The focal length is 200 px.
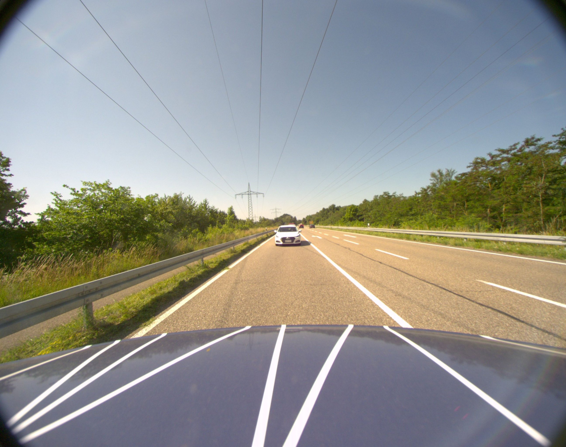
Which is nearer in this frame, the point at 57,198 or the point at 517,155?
the point at 57,198

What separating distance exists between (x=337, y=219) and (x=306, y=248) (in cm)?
5891

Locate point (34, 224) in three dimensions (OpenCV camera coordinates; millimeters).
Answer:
(-12565, -39, 9999)

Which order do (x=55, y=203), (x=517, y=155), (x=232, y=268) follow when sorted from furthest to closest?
(x=517, y=155), (x=55, y=203), (x=232, y=268)

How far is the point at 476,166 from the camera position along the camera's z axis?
2091 cm

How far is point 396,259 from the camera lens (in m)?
8.29

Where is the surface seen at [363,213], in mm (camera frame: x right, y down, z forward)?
(20983, -3236, 52224)

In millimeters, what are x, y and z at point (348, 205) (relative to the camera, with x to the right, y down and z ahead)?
(17435, -5327, 53577)

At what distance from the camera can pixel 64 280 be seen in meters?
5.88

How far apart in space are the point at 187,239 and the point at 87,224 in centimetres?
729

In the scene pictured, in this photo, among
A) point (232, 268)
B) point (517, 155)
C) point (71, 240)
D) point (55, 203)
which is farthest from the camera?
point (517, 155)

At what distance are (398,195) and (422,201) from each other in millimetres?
13390

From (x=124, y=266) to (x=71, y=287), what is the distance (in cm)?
190

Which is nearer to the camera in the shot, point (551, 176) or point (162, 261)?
point (162, 261)

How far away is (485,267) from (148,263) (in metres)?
12.9

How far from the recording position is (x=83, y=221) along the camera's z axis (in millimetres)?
8752

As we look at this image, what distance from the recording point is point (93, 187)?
1046 centimetres

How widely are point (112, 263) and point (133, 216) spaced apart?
15.4 ft

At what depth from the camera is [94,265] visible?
7.45m

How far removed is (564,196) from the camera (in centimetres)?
1452

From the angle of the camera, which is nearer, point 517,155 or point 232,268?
point 232,268

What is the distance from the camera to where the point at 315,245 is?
1431 cm

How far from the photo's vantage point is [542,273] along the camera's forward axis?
5712mm
